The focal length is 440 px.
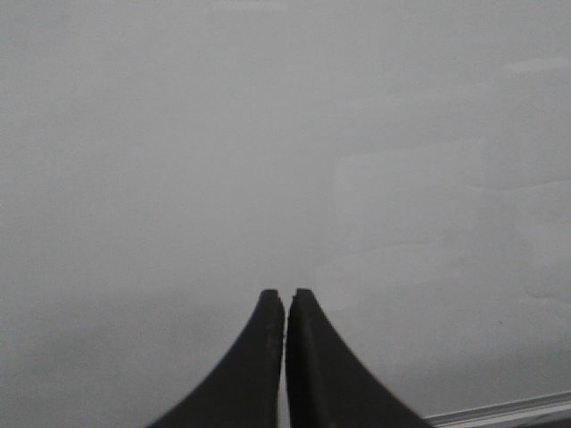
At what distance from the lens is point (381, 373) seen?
27.2cm

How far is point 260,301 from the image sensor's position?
0.334 feet

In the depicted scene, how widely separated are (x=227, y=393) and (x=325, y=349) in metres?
0.023

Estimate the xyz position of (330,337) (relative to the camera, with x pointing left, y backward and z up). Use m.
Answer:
(-0.009, -0.089, -0.029)

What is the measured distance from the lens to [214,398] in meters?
0.068

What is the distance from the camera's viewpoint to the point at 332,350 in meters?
0.084

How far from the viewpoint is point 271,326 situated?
0.091 metres

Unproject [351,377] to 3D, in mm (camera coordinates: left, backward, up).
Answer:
(-11, -75, -31)

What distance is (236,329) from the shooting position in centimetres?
26.7

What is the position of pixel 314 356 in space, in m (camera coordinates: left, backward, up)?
(-0.005, -0.081, -0.029)

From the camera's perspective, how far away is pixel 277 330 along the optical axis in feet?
0.297

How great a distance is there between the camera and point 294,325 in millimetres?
96

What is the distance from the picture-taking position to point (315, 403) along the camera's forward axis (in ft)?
0.221
